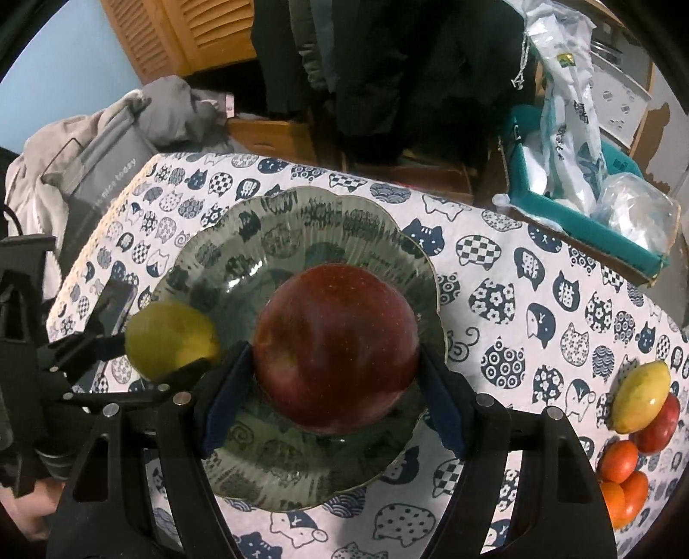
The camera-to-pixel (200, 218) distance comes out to 11.7 in.
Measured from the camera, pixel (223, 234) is 10.4 in away.
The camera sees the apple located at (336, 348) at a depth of 3.3 in.
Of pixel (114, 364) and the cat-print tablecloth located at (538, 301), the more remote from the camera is pixel (114, 364).
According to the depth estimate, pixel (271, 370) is 3.7 in from the camera.
